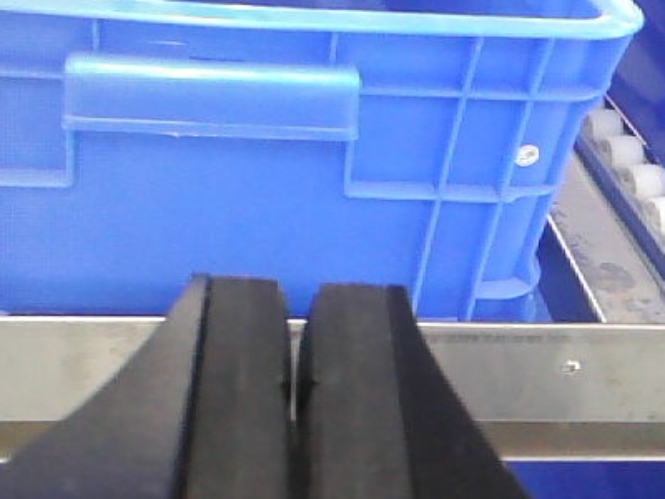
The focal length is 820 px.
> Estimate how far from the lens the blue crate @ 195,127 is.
29.8 centimeters.
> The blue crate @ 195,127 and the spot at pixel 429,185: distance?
10.2 centimeters.
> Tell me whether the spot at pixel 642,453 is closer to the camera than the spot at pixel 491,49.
No.
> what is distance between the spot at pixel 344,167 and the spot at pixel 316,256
5.2 centimeters.
